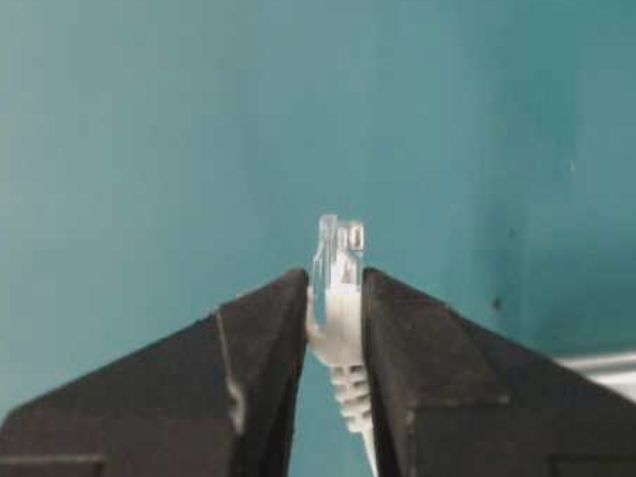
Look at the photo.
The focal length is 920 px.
At what distance from the camera does the spot at 147,373 appear? Give it in centimeters. Round it. 10 cm
How much more distant from the viewpoint is the spot at 272,426 than the spot at 584,407? Give it in centimeters. Round it. 3 cm
how far away is the spot at 584,232 from the camera in this shot
Give it in centimeters. Round it. 24 cm
How far apart are the spot at 584,232 and the spot at 272,426 in real space, point to point? Give it in centimeters. Round it. 15 cm
Range to the spot at 450,295? Give it in centimeters. Round it. 24 cm
